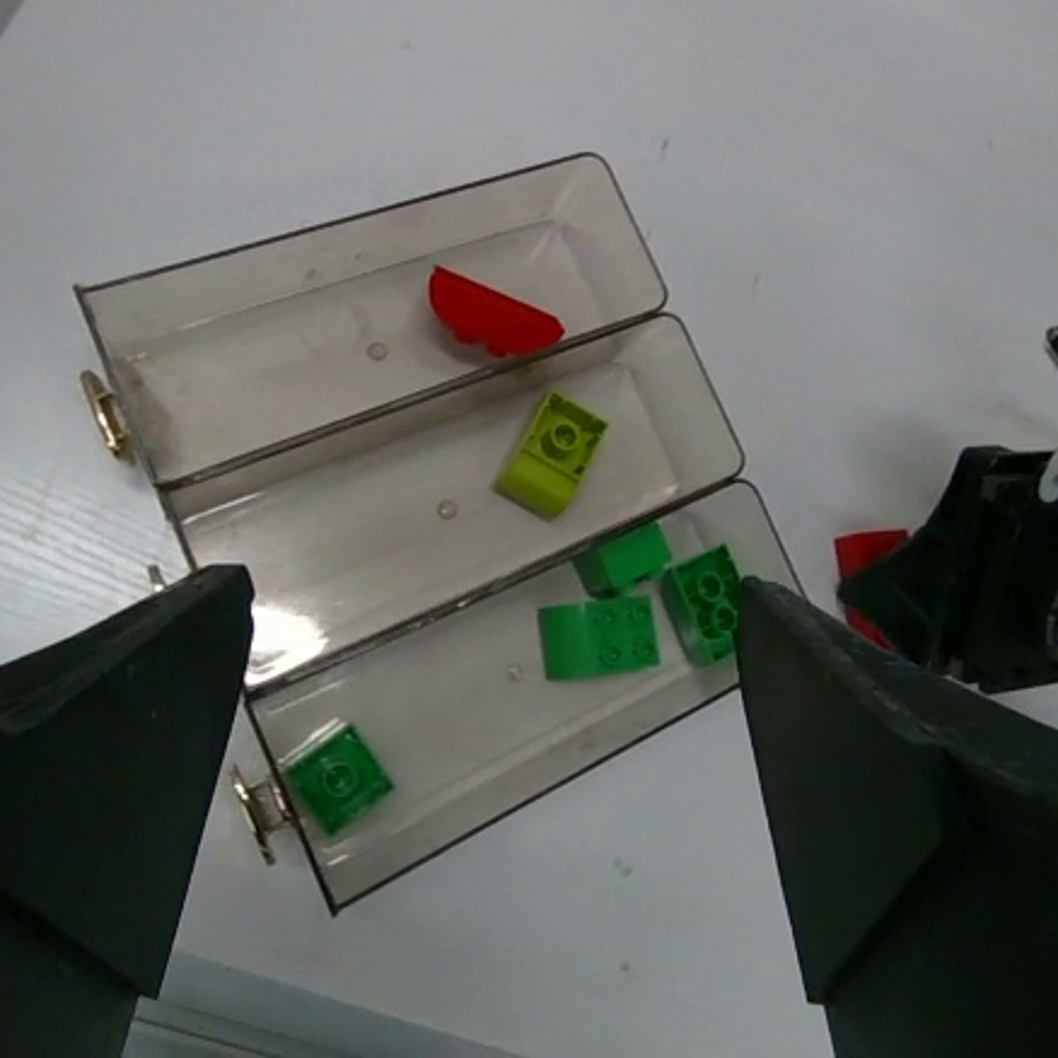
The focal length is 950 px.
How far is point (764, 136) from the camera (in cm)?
52.0
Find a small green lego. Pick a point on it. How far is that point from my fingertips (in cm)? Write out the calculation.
Where the fingertips would meet: pixel (487, 593), depth ≈ 14.9 cm
Small green lego: pixel (544, 472), depth ≈ 41.6 cm
Forward = object depth − fingertip depth = 41.6 − 14.9 = 26.7 cm
Right of the fingertips ≈ 1.4 cm
Down from the fingertips ≈ -2.3 cm
Total distance = √(forward² + right² + down²) = √(26.7² + 1.4² + (-2.3)²) = 26.8 cm
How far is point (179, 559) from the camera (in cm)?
38.5
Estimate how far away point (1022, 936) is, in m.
0.063
